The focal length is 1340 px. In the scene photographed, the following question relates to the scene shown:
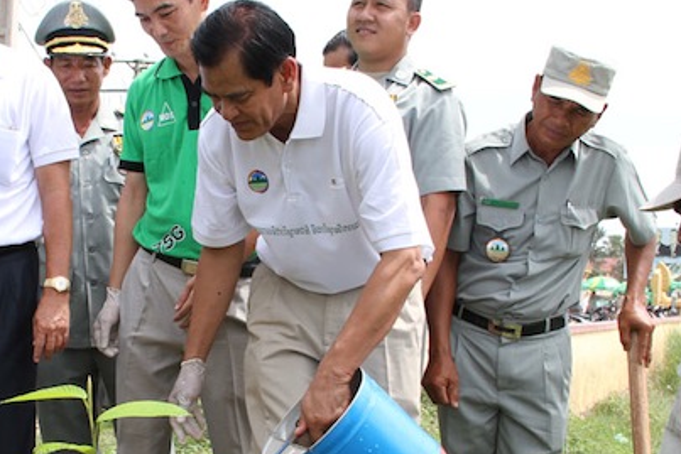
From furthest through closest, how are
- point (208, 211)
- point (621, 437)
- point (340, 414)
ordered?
point (621, 437) > point (208, 211) > point (340, 414)

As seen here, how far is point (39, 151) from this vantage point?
13.2 feet

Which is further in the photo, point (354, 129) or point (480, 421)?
point (480, 421)

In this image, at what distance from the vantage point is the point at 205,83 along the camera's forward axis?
10.7ft

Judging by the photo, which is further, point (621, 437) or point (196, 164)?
point (621, 437)

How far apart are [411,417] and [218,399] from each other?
782 millimetres

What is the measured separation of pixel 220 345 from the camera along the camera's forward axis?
4035mm

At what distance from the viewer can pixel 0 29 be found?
38.4ft

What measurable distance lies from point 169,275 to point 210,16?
3.92ft

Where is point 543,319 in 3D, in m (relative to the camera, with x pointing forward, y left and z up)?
(4.33, -0.64, -0.30)

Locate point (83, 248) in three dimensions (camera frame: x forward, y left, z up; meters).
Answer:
(4.70, 0.91, -0.08)

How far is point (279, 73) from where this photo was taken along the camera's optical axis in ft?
10.9

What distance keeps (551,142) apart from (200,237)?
1.26m

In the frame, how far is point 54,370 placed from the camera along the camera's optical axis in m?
4.49

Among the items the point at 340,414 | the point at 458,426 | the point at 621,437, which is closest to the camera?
the point at 340,414

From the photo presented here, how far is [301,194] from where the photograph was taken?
350 centimetres

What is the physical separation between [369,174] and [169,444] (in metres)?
1.33

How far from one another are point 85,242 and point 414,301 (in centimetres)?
148

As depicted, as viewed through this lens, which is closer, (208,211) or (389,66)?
(208,211)

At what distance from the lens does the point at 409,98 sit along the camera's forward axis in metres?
4.37

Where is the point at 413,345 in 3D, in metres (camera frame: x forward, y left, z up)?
(3.69, -0.20, -0.32)

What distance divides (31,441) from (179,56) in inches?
51.5

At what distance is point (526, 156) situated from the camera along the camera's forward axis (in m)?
4.39
